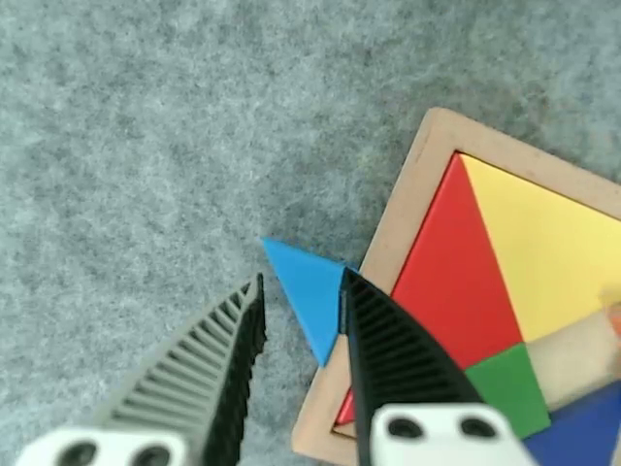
The distance between the lens and the spot at pixel (463,270) is 5 in.
A straight line from the spot at pixel (117,423) to the spot at pixel (312,340) would be 3 in long.
From the lens, the spot at pixel (312,340) is about 6 in away.
Weighing the spot at pixel (117,423) against the spot at pixel (539,41) for camera distance, the nearer is the spot at pixel (117,423).
